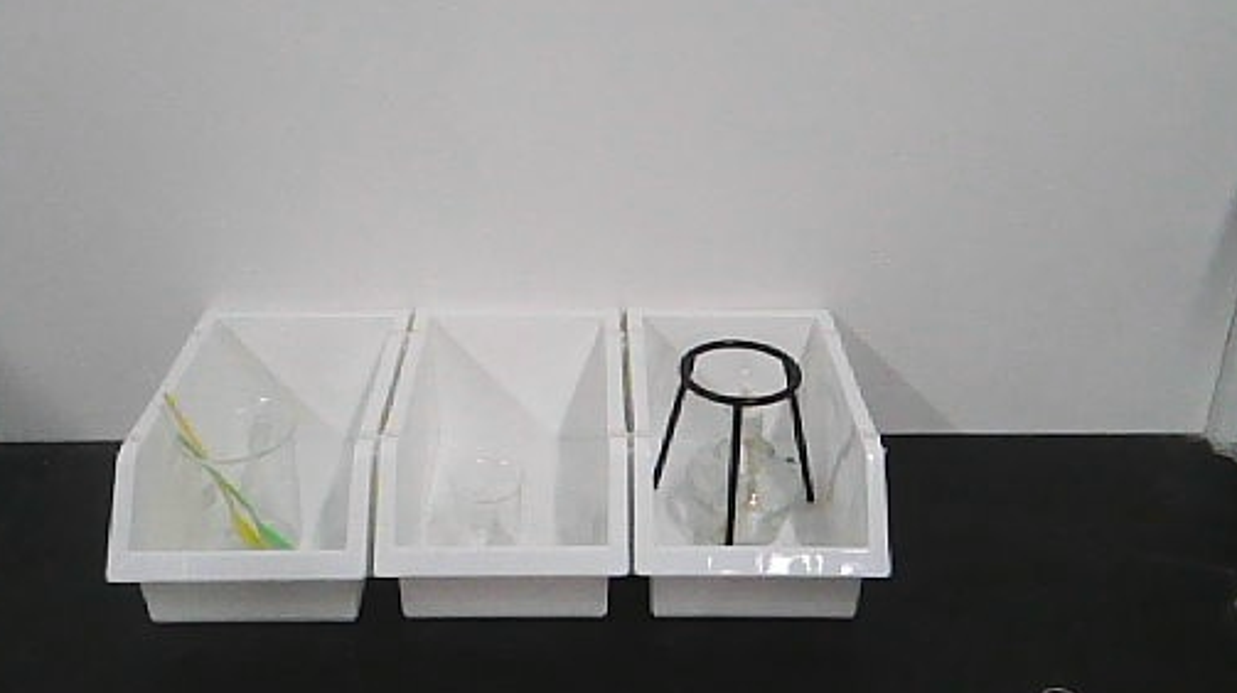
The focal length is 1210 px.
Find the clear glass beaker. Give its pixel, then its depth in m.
(249, 436), 0.922 m
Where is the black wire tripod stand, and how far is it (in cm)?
(734, 401), 92.3 cm
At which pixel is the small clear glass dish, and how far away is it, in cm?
(495, 465), 92.2 cm
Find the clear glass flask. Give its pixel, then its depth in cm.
(768, 463), 82.6 cm
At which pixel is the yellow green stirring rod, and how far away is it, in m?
(254, 532), 0.832 m
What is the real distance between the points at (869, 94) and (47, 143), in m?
0.584
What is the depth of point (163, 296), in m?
0.910
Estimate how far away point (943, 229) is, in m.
0.890
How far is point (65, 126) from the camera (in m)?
0.859
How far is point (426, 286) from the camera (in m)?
0.906
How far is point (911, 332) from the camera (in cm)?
92.1
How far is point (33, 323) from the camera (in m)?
0.922
